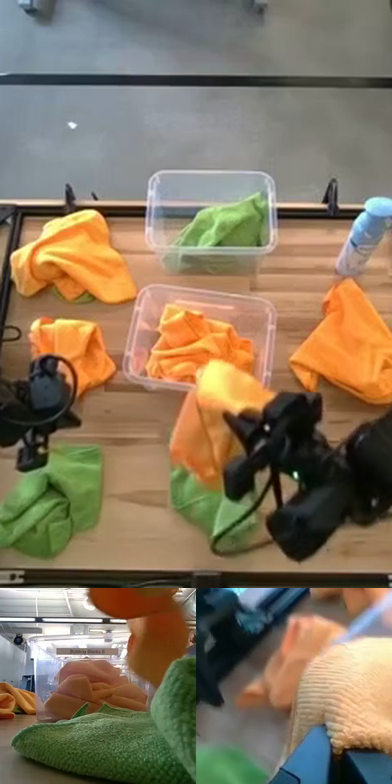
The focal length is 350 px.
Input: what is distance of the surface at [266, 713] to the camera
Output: 55.0 centimetres.
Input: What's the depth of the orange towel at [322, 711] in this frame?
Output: 10.4 centimetres.
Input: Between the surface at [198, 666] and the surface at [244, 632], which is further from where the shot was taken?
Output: The surface at [244, 632].
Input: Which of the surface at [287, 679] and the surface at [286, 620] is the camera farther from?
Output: The surface at [286, 620].
